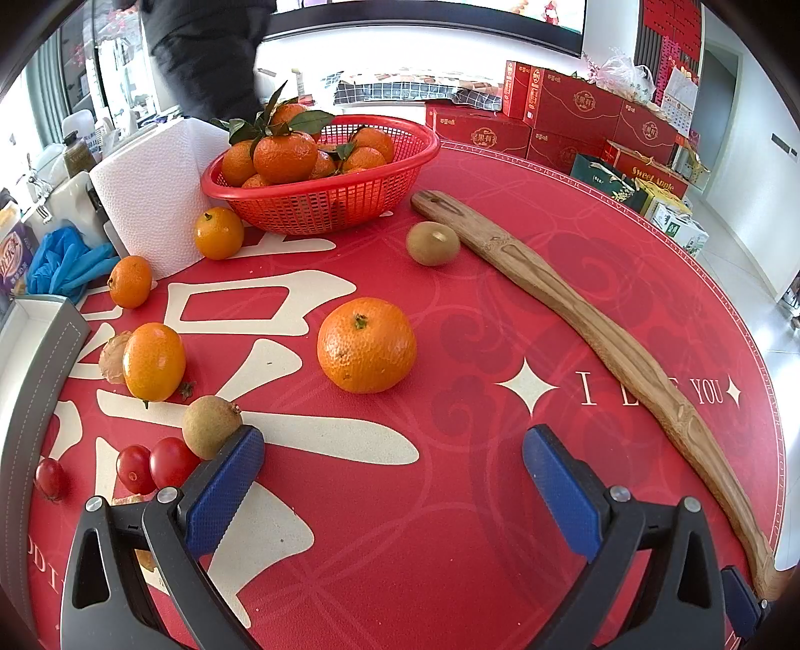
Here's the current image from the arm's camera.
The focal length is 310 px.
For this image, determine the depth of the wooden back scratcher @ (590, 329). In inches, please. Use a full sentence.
The estimated depth of the wooden back scratcher @ (590, 329) from the camera is 5.4 in.

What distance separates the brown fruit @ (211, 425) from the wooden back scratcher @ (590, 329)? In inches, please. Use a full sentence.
The distance separating the brown fruit @ (211, 425) and the wooden back scratcher @ (590, 329) is roughly 7.0 in.

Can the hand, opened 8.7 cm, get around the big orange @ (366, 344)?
yes

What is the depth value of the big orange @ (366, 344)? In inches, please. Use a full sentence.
Seen from the camera, the big orange @ (366, 344) lies at a depth of 4.2 in.

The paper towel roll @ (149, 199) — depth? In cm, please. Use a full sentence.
From where the picture was taken, the paper towel roll @ (149, 199) is about 13.1 cm away.

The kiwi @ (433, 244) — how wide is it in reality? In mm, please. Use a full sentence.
Measured across, the kiwi @ (433, 244) comes to 29 mm.

